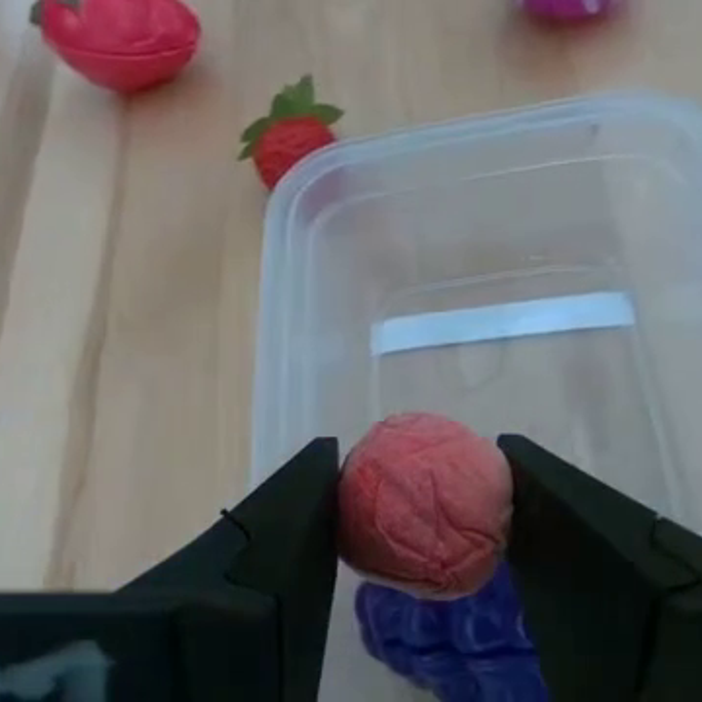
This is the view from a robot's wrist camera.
<question>What would you say the width of the small round pink-red fruit seen at (424, 480) is, in mm?</question>
<answer>24 mm</answer>
<question>Depth to the small round pink-red fruit seen at (424, 480), please. Answer in mm.</question>
<answer>88 mm</answer>
